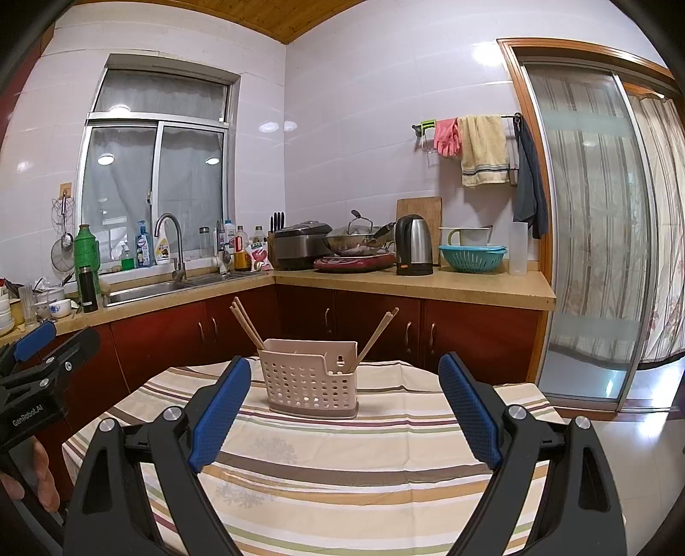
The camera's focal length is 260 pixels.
* **depth reading for the surface at (440, 113):** 43.4 in
* **viewer distance to the surface at (361, 203):** 59.9 in
* **the surface at (306, 155) distance from the surface at (180, 378):** 65.7 in
* **d(the surface at (221, 436), the surface at (361, 203)):** 61.3 in
* **measured depth of the surface at (306, 155):** 67.9 in
* **the surface at (395, 433) → the surface at (505, 244) length:** 40.9 in
